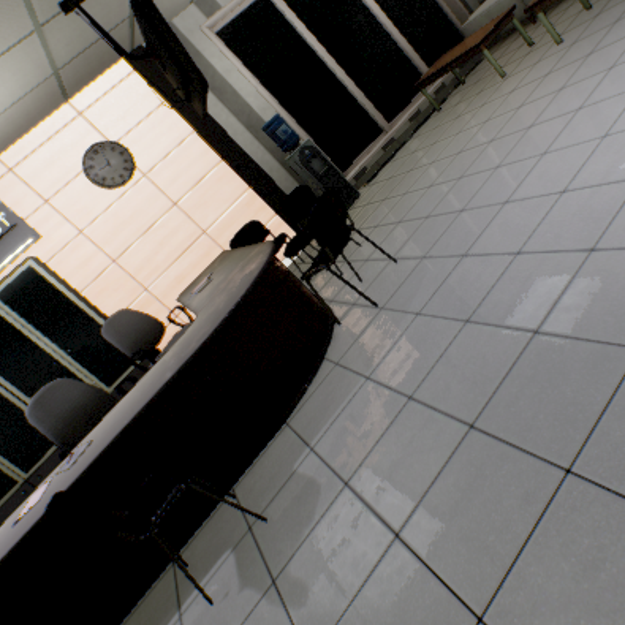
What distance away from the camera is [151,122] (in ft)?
20.5

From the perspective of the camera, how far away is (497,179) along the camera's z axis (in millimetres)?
3642

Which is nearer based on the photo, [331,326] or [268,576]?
[268,576]

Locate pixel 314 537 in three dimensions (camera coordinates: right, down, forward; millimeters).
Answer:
(19, 971, 2409)

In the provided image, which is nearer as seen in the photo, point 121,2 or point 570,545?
point 570,545

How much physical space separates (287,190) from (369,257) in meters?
2.69

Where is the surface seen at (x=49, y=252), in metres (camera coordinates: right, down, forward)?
(-3.02, -0.75, 6.05)

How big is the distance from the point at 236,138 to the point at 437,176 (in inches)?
119

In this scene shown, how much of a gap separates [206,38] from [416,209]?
397 centimetres

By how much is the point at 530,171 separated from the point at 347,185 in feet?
11.7

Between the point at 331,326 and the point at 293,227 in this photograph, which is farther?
the point at 293,227

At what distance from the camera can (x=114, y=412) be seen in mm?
3696

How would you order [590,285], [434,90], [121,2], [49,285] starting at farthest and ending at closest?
[434,90] > [49,285] > [121,2] > [590,285]

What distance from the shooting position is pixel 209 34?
632 cm

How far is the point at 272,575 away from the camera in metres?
2.45

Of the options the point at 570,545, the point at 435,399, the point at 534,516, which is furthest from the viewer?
the point at 435,399

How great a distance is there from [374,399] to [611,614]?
5.25 ft

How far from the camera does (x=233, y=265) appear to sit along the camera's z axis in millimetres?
4827

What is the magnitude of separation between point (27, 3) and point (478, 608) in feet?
15.2

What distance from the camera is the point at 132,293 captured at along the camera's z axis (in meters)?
6.38

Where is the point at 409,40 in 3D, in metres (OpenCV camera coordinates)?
(1.54, -4.35, 7.46)

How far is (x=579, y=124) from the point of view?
3.24m

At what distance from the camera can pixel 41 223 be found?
5998mm
